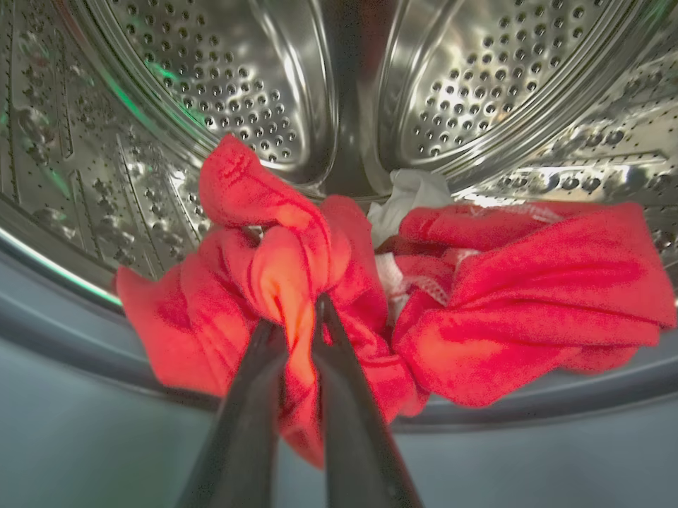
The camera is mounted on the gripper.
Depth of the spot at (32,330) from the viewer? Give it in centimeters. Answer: ~11.9 cm
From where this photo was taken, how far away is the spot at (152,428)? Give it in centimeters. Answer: ~13.1 cm
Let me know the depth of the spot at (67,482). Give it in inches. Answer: ~4.1 in
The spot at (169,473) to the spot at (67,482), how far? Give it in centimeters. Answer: ~3.4 cm
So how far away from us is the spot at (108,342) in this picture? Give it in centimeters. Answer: ~13.6 cm
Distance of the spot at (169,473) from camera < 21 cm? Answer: yes
